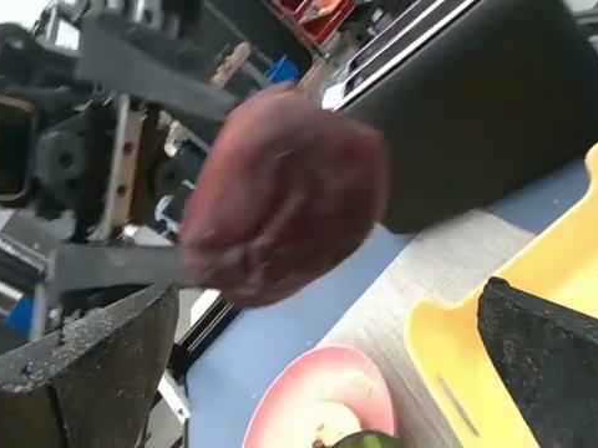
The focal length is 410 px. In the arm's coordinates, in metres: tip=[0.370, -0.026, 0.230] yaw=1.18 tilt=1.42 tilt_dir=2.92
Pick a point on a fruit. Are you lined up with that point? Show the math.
Fruit: at (284, 200)
Spot straight below the gripper: below the image
Error right in the image ≈ 0.005 m
Error up in the image ≈ 0.022 m
Image right, in the arm's axes = (cos(yaw), sin(yaw)) = (cos(1.18), sin(1.18)) = (0.381, 0.925)
Image up, in the arm's axes = (-sin(yaw), cos(yaw)) = (-0.925, 0.381)
Move = error right × image right + error up × image up = 0.005 × (0.381, 0.925) + 0.022 × (-0.925, 0.381) = (-0.018, 0.013) m
New position = tip + move = (0.370, -0.026) + (-0.018, 0.013) = (0.352, -0.013) m
Length of the move = √((-0.018)² + 0.013²) = 0.022 m
Lined up (within 0.02 m)? 0.022 ≥ 0.02, so no
